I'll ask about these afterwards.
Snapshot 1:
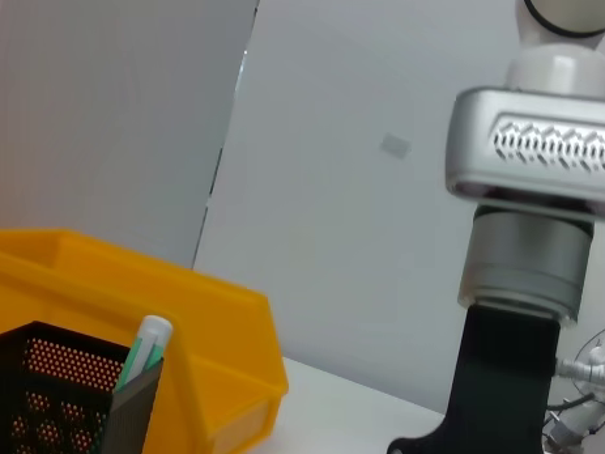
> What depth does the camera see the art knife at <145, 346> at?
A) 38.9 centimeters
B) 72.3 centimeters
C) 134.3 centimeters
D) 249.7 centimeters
A
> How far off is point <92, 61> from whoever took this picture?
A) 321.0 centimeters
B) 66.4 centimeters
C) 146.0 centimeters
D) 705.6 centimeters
B
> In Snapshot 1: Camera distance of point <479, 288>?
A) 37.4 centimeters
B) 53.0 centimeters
A
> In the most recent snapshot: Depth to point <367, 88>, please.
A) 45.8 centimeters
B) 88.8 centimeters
B
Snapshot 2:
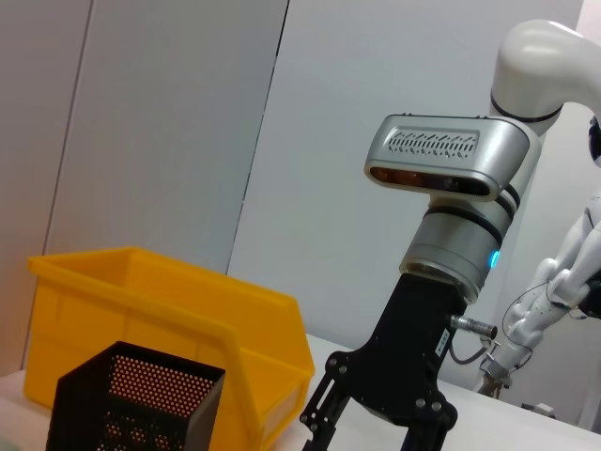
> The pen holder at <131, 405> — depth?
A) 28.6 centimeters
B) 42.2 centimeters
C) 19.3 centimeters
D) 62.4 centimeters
A
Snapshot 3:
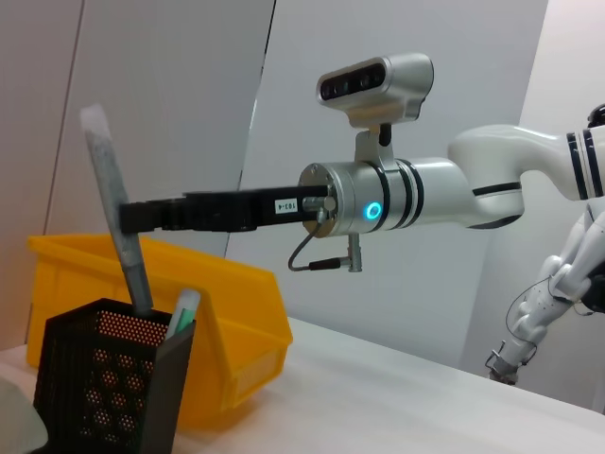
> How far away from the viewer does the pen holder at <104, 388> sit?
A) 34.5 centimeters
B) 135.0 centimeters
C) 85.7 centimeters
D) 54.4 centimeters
A
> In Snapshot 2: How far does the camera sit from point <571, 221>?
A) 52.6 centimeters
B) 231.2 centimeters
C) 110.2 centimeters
B
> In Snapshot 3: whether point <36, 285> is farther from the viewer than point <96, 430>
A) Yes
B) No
A
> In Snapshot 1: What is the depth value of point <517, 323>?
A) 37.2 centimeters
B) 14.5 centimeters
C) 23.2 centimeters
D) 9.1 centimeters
A
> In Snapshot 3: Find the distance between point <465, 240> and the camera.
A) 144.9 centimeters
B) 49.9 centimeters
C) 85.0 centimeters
C
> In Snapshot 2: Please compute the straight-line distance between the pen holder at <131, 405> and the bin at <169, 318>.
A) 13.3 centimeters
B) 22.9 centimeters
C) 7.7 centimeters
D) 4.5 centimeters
A
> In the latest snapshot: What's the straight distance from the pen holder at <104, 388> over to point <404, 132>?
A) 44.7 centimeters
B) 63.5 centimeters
B
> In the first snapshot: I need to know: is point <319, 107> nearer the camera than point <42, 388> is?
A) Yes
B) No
B
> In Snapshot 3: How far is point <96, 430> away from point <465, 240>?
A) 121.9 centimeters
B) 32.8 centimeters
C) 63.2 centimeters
C
